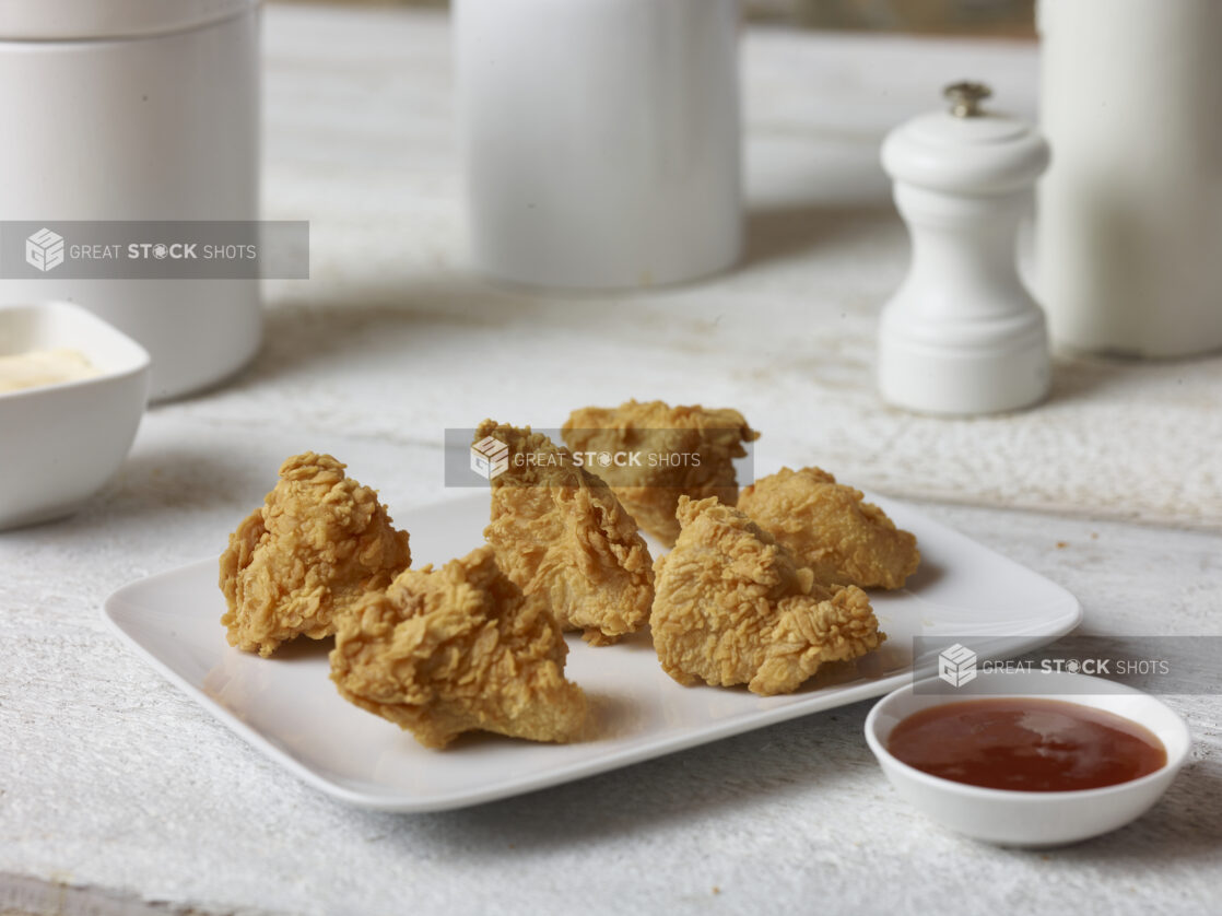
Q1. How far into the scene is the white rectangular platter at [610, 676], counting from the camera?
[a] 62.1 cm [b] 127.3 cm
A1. [a] 62.1 cm

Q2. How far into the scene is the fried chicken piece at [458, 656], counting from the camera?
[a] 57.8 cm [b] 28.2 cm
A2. [a] 57.8 cm

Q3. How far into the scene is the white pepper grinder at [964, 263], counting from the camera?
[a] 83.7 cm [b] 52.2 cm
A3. [a] 83.7 cm

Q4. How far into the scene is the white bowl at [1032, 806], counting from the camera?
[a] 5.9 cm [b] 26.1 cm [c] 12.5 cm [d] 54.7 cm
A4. [d] 54.7 cm

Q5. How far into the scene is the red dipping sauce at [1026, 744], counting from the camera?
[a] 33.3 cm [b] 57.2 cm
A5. [b] 57.2 cm

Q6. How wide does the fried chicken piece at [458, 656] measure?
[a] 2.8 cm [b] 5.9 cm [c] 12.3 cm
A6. [b] 5.9 cm

